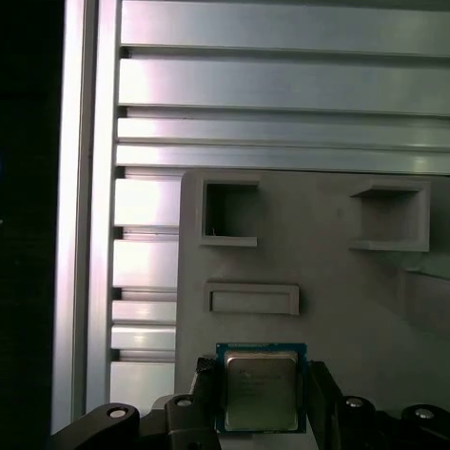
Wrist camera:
Is the shallow rectangular pocket narrow enough to fit between fingers that open to 0.03 metres?
=> yes
The cpu doesn't move, so does the shallow rectangular pocket have to travel farther from the camera or closer to the camera to get to it?
=> closer
Which vertical direction in the image is the shallow rectangular pocket from the cpu? Answer up or down.
=> up
